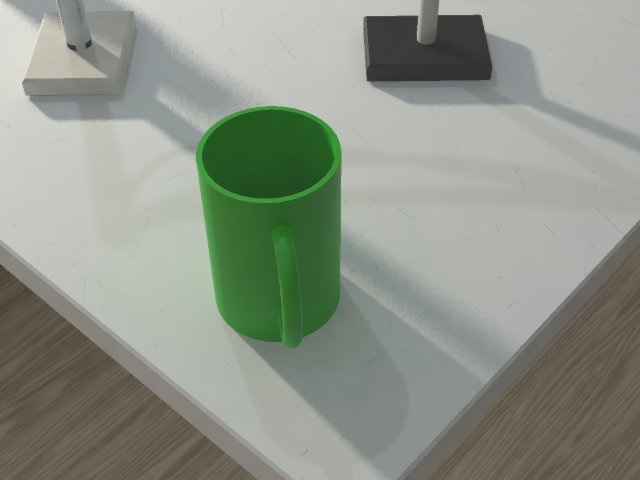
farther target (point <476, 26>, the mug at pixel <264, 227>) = point <476, 26>
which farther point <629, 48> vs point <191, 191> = point <629, 48>
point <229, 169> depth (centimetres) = 52.3
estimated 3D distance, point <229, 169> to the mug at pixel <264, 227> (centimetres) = 6.6
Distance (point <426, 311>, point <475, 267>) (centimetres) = 4.6
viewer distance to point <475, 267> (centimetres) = 57.4
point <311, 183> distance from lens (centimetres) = 53.5
